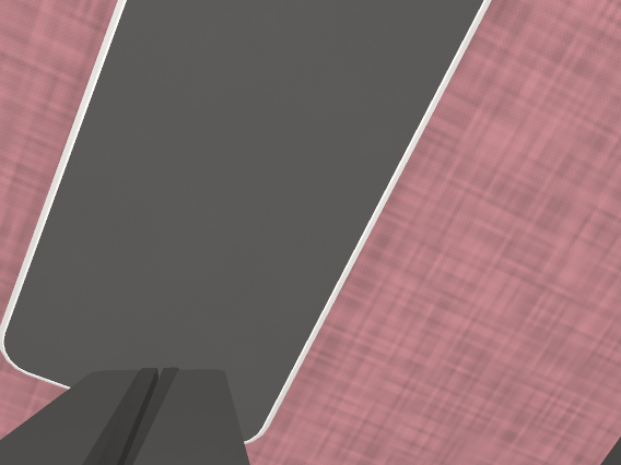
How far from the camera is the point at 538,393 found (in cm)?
20.1

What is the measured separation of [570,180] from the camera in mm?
181

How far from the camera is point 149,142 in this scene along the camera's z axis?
0.17m

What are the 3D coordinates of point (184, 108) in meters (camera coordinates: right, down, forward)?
(-0.029, -0.028, 0.163)

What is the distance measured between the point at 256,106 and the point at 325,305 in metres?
0.05

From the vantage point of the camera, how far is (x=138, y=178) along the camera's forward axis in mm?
168

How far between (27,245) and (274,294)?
0.209ft

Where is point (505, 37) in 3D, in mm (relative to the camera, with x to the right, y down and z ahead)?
(46, -46, 168)

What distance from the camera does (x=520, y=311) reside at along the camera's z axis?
19.3cm

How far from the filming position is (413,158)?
177 mm

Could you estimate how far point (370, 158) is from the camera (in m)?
0.17

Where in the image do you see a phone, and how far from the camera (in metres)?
(230, 176), 0.169 metres

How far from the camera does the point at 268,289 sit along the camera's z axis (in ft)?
0.59

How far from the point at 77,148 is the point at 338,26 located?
66mm

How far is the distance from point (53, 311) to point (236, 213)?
53mm
